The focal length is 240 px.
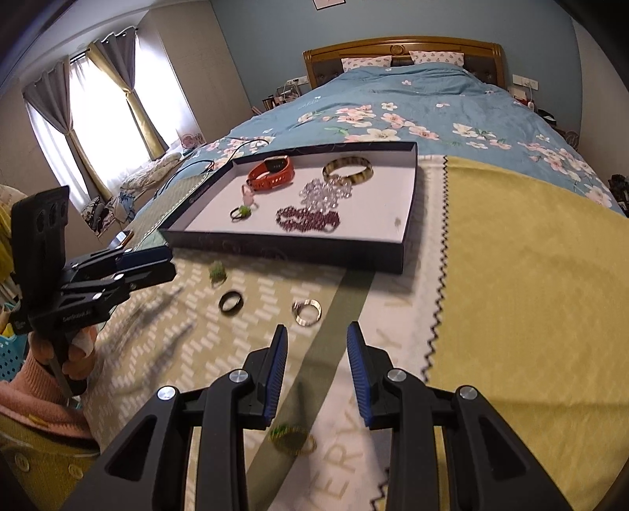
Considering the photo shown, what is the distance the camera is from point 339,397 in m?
0.12

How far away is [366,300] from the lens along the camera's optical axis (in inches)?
6.35

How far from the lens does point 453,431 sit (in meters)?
0.06

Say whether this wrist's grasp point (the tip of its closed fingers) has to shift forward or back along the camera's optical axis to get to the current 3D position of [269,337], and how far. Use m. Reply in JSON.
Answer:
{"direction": "forward", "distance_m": 0.032}

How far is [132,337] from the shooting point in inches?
7.66

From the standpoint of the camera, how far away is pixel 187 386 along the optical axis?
14.8 cm

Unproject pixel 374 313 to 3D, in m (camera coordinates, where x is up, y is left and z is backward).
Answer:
(-0.027, -0.038, -0.153)

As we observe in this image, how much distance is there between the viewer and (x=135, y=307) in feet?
0.74

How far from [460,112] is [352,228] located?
0.92 meters

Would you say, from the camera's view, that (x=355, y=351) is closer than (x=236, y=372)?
No

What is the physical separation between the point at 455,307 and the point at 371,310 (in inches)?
2.24

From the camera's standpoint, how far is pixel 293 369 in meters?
0.14

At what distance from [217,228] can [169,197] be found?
28.1 cm

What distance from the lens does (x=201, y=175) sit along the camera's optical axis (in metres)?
0.45

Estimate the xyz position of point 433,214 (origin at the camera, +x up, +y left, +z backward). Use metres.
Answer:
(0.053, -0.108, -0.200)

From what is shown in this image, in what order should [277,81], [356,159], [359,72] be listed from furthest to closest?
[277,81] → [359,72] → [356,159]

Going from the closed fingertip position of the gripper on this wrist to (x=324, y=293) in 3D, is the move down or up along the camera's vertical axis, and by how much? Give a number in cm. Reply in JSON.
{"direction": "up", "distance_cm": 2.1}

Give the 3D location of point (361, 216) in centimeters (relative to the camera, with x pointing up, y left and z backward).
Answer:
(5.2, -4.3, -22.0)

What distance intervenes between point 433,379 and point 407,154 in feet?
0.83

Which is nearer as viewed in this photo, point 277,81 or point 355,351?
point 355,351

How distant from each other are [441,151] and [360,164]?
27.4 centimetres

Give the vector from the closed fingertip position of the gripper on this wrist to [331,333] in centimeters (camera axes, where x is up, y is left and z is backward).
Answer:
(-0.3, -0.9, -2.2)

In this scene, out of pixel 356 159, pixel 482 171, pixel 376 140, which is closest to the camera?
pixel 482 171

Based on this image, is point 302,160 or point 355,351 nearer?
point 355,351

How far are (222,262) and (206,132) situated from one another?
2.57 m

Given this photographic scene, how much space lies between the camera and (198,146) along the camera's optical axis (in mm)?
2096

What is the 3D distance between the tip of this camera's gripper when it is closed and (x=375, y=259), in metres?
0.07
